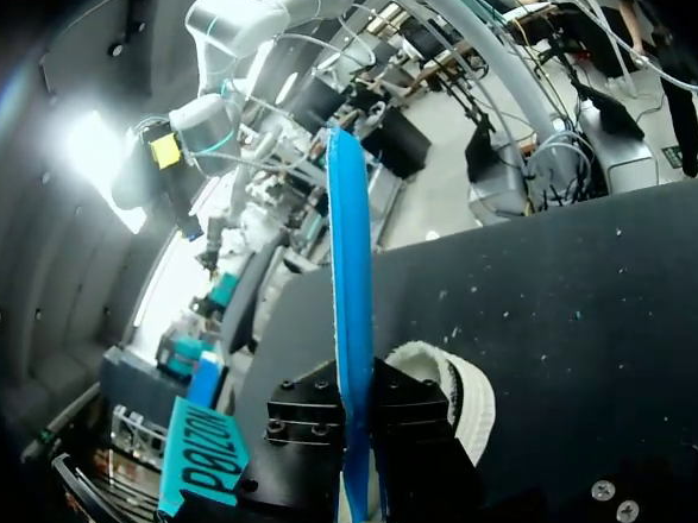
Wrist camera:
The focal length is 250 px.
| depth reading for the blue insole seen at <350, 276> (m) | 0.08 |
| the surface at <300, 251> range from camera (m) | 3.29 |
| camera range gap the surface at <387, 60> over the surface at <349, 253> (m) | 3.13 |
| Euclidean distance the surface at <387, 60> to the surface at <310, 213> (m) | 2.99 |
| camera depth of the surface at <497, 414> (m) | 0.11 |
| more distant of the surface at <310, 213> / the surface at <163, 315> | surface at <163, 315> |
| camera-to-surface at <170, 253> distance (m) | 4.40 |
